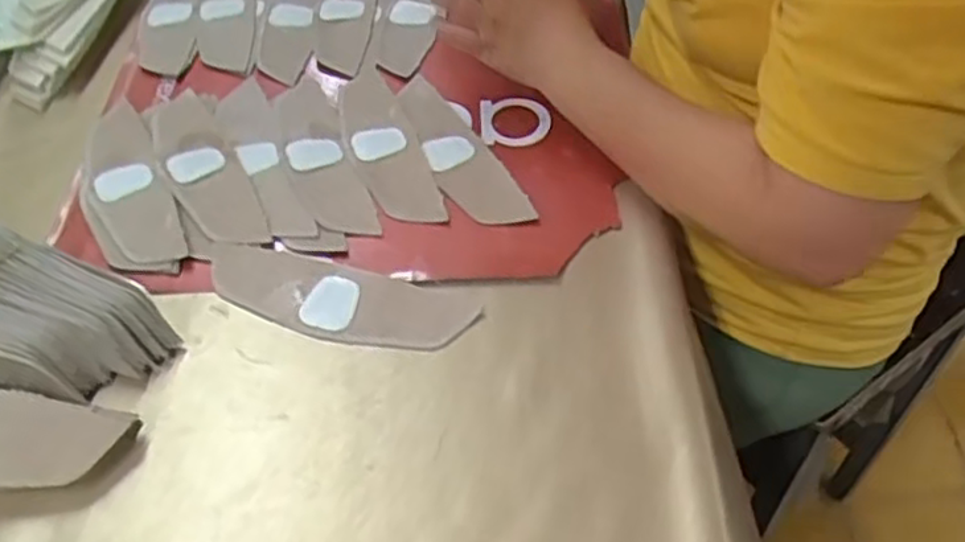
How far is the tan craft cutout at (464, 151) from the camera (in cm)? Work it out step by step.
Edges: (400, 90), (519, 223)
Real size ~ 13.3 cm
Size in the image = sqrt((519 - 400)**2 + (223 - 90)**2) = 178 px
Focal length ~ 830 px
Depth = focal length * real size / size in the image = 830 * 13.3 / 178 = 62.0 cm
